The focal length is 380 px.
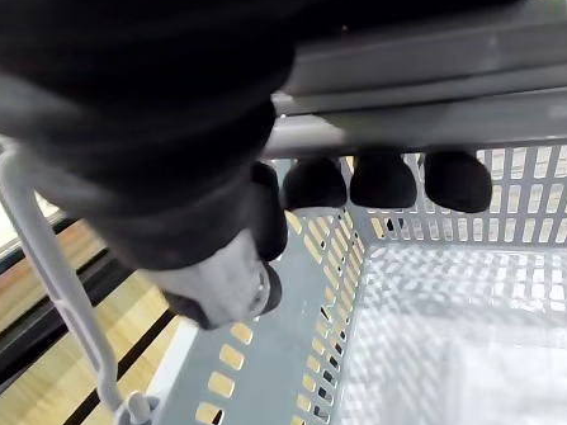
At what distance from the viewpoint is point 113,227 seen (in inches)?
2.60

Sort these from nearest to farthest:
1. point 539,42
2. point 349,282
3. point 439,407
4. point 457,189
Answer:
point 539,42
point 457,189
point 439,407
point 349,282

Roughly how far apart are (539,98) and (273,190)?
62 millimetres

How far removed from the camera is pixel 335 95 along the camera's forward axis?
95mm

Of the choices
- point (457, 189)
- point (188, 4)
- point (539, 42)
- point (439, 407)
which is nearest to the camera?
point (188, 4)

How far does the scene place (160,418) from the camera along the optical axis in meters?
0.165

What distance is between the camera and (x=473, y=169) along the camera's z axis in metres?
0.092

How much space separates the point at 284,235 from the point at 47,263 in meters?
0.062

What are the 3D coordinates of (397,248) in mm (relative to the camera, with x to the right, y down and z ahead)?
(118, 36, 388)

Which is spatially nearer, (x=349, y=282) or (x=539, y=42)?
(x=539, y=42)

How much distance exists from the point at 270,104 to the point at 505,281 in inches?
14.20

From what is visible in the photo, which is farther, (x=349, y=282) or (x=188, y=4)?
(x=349, y=282)

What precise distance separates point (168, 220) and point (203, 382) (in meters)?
0.147

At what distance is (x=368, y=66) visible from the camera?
8.5 centimetres

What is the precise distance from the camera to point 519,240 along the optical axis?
34.4cm

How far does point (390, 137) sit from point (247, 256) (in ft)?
0.154

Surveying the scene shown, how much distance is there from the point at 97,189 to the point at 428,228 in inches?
13.61

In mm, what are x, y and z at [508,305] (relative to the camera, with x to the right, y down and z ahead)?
(202, 83, 333)

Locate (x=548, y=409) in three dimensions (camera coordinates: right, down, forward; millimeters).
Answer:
(198, 147, 276)

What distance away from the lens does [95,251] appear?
0.497 m

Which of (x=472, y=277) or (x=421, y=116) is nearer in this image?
(x=421, y=116)

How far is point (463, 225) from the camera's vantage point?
1.131 ft

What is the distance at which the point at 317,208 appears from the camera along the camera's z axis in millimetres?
124
